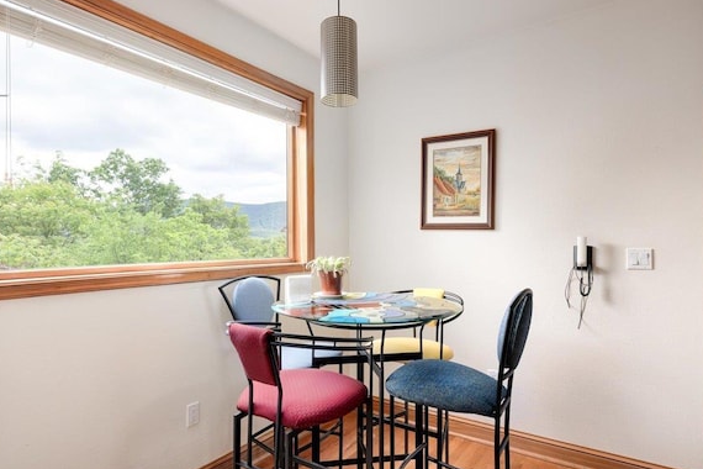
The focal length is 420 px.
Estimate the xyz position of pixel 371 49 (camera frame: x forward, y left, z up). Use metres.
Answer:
(2.92, -0.14, 1.28)

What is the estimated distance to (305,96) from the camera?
2935 millimetres

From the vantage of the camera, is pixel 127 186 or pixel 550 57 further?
pixel 550 57

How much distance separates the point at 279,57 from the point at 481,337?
2.29 metres

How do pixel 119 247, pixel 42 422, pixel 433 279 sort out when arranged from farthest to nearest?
pixel 433 279
pixel 119 247
pixel 42 422

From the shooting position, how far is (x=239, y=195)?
2.61m

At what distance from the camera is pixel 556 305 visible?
2522 millimetres

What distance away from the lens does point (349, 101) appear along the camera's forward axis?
71.8 inches

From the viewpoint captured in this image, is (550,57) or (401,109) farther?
(401,109)

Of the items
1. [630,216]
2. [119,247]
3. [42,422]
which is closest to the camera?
[42,422]

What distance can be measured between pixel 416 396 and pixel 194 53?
79.5 inches

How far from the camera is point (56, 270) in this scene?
1.71 metres

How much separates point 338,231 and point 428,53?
4.72 ft

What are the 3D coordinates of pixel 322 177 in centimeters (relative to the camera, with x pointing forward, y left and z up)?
(311, 22, 43)

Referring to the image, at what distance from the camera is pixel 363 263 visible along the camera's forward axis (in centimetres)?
330

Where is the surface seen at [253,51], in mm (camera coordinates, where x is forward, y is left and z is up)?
(2558, 600, 1118)

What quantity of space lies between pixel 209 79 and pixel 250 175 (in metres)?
0.63

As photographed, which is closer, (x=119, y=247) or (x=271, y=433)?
(x=119, y=247)

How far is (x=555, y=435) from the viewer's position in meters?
2.50

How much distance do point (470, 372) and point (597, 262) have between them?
46.1 inches

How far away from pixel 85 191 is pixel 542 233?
2479 mm

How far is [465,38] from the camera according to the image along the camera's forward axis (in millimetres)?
2771

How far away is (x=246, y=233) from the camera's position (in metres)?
2.64
